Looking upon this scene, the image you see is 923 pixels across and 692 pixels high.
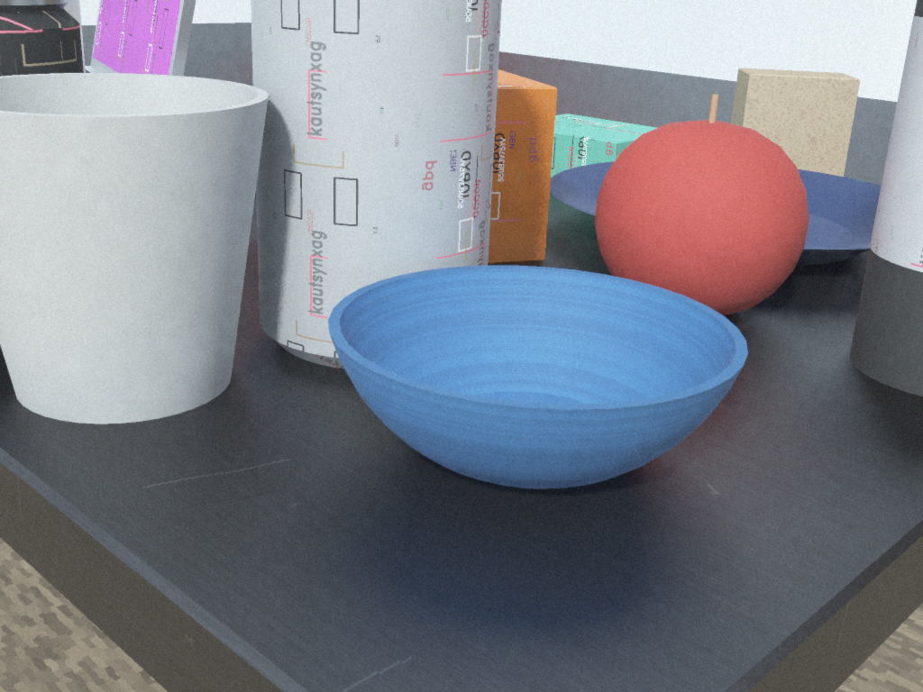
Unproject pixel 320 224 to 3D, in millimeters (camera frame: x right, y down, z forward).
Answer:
(-43, -37, 313)

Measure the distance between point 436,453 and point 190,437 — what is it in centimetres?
7.7

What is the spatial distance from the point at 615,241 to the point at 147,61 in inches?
20.90

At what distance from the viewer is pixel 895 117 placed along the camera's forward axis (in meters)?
0.33

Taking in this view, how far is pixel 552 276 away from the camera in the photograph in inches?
12.70

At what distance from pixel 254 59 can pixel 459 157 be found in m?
0.07

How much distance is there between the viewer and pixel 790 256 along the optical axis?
0.37 m

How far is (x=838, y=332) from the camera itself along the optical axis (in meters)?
0.39

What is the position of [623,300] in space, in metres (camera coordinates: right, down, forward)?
(0.049, -0.014, 0.315)

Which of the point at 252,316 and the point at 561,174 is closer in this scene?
the point at 252,316

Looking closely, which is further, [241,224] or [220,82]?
[220,82]

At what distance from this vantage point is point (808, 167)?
624 millimetres

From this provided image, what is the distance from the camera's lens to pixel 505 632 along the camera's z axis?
0.681ft

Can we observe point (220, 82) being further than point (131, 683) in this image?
No

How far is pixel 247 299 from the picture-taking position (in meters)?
0.40

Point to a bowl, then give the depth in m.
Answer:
[535, 360], 0.318 m

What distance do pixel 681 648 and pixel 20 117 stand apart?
19.2 centimetres

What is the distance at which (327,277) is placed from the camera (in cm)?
31.8
